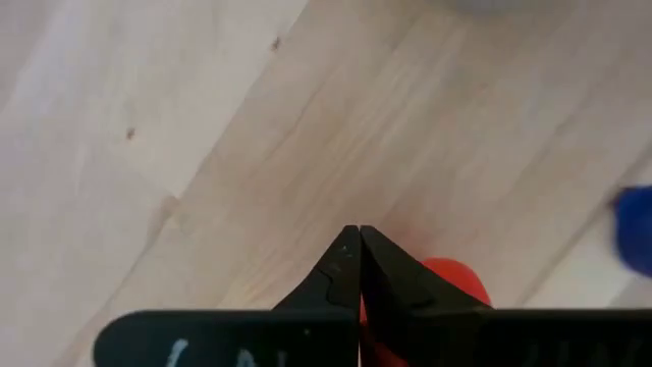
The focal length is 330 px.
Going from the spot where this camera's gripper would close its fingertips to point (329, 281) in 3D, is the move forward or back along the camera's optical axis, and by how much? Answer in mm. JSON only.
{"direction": "back", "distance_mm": 42}

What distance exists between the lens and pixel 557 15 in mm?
158

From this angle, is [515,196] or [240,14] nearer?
[240,14]

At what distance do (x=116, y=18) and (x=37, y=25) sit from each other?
0.036 meters

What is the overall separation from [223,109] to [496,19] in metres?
0.138

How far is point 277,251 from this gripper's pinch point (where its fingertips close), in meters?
0.074

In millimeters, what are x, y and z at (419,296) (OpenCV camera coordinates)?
(17, 20, 62)

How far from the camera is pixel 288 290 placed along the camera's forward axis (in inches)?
6.95

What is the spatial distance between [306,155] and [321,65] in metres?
0.044

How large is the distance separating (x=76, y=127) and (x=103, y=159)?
0.74 inches

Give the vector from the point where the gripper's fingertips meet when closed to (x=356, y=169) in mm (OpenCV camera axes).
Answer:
(4, -28, 57)

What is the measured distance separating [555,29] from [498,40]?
29mm

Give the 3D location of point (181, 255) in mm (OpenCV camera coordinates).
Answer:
(-76, 35, 171)

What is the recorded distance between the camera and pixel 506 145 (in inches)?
6.60

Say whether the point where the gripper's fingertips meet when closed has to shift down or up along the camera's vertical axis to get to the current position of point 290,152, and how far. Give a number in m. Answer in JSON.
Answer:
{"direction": "up", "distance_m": 0.036}

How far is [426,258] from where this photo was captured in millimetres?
176

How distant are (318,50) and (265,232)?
9.4cm

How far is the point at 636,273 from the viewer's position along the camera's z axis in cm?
18.3

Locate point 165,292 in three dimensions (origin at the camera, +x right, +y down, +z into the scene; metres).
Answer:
(-0.087, 0.056, 0.174)

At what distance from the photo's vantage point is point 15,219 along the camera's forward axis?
0.538 feet

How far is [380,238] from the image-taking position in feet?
0.313

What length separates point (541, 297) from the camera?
7.22 inches

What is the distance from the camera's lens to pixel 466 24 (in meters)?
0.157
